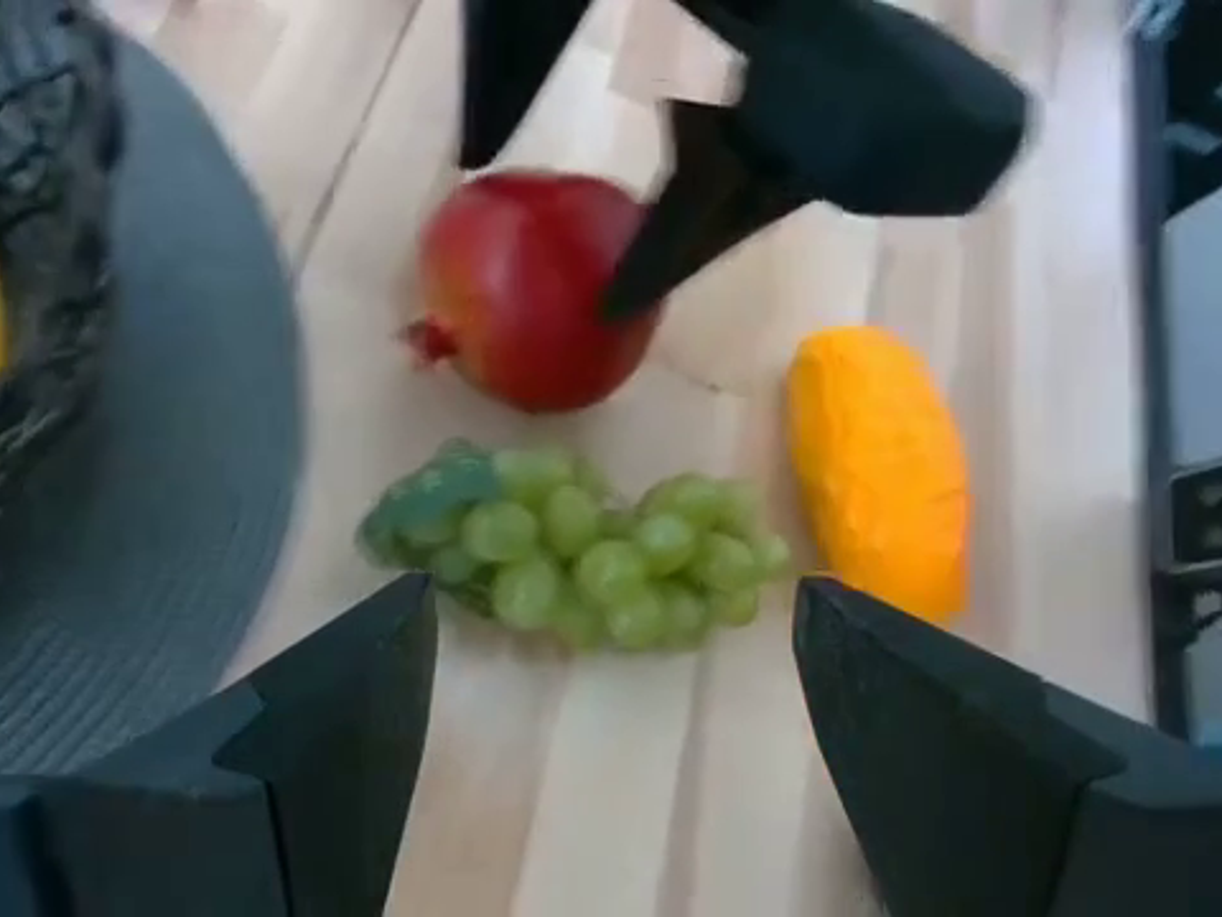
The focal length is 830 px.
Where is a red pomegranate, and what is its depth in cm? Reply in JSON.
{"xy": [533, 286], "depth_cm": 24.1}
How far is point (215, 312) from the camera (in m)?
0.284
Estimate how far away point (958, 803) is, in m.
0.071
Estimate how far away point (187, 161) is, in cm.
30.1
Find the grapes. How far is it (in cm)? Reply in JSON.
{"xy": [576, 541], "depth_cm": 23.7}
